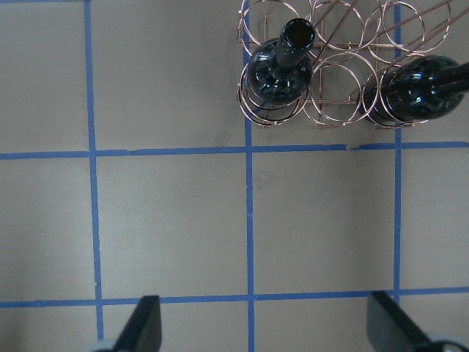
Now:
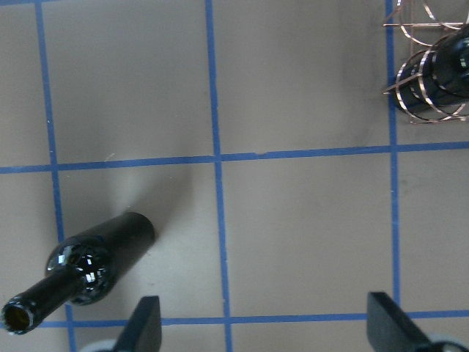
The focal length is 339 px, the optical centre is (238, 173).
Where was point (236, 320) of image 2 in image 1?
[107, 302]
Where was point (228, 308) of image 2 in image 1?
[99, 291]
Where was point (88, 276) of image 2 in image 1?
out of view
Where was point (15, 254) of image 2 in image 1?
out of view
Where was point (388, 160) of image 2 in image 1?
[244, 160]
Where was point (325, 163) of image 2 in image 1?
[189, 160]
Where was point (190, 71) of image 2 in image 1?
[68, 73]
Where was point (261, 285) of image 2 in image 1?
[131, 270]
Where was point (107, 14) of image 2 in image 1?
out of view
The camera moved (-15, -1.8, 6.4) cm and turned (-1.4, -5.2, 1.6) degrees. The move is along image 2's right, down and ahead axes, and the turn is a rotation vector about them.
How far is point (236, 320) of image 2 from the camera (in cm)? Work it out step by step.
Match in image 1: (107, 302)
Lens distortion: small
With the camera's turn undone = (107, 302) rotated by (1.4, 5.2, -1.6) degrees = (146, 292)
Disparity in x = 146 - 236 = -90 px
Pixels from centre = 146 - 238 = -92 px
Depth = (focal length · move right - pixels from centre · move ahead) / disparity = (339 · (-15) - (-92) · 6.4) / (-90) = (-5085 - (-588.8)) / (-90) = -4496.2 / (-90) = 50.0 cm
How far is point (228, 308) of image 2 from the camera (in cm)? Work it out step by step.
Match in image 1: (99, 291)
Lens distortion: small
With the camera's turn undone = (99, 291) rotated by (1.4, 5.2, -1.6) degrees = (138, 281)
Disparity in x = 138 - 228 = -90 px
Pixels from centre = 138 - 238 = -100 px
Depth = (focal length · move right - pixels from centre · move ahead) / disparity = (339 · (-15) - (-100) · 6.4) / (-90) = (-5085 - (-640)) / (-90) = -4445 / (-90) = 49.4 cm
